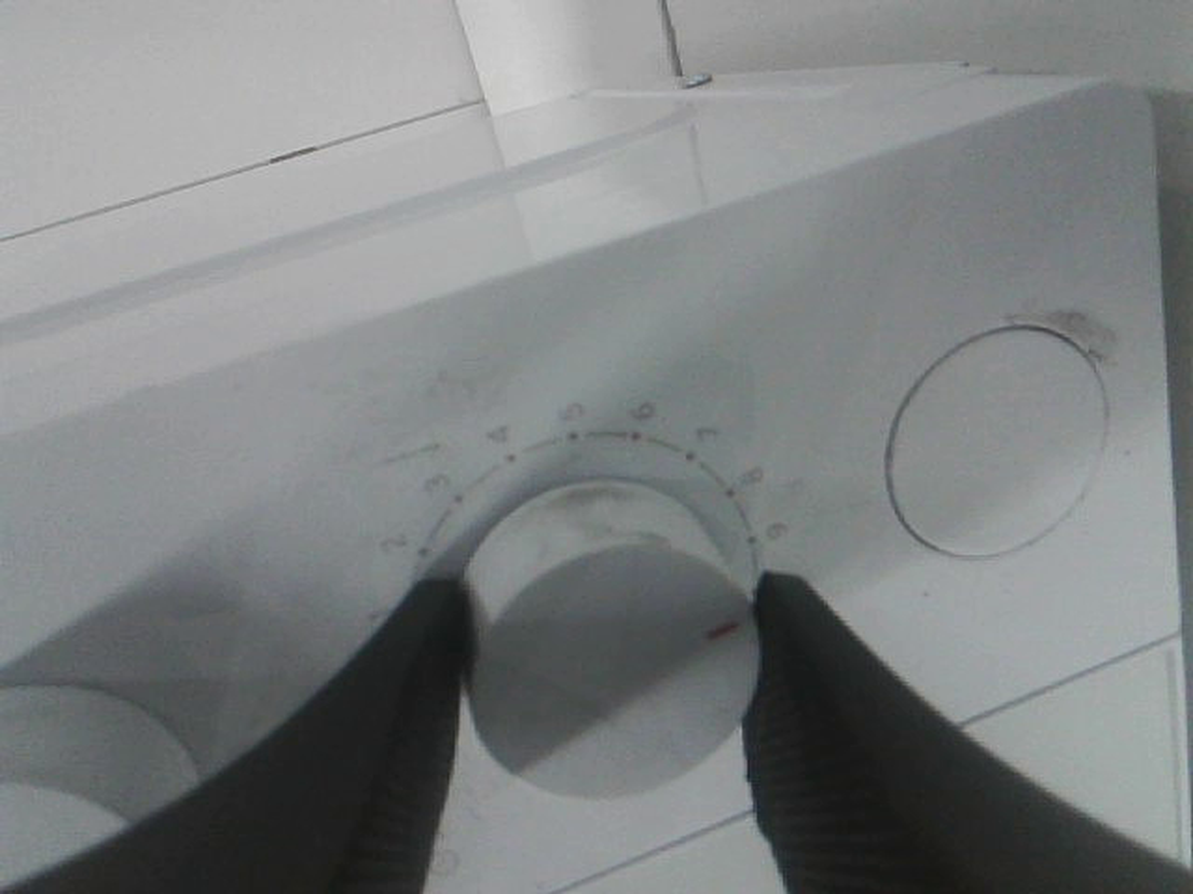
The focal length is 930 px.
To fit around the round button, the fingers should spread 4 cm.
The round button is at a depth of 13 cm.
